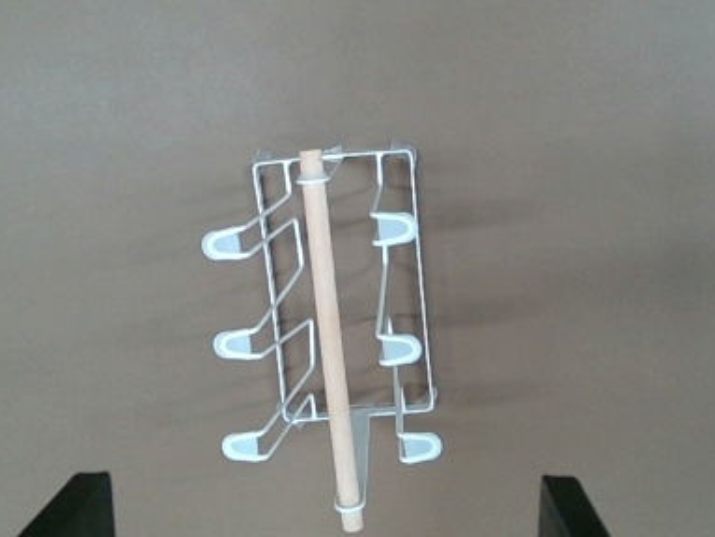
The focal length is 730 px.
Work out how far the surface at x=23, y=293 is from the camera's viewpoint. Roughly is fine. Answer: 64 cm from the camera.
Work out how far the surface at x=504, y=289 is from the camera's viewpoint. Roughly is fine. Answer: 62 cm from the camera.
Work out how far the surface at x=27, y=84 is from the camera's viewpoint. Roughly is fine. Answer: 60 cm from the camera.
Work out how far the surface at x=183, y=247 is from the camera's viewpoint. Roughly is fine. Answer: 63 cm from the camera.
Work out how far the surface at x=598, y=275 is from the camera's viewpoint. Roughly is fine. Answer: 62 cm from the camera.
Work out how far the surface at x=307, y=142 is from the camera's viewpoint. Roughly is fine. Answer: 60 cm from the camera.
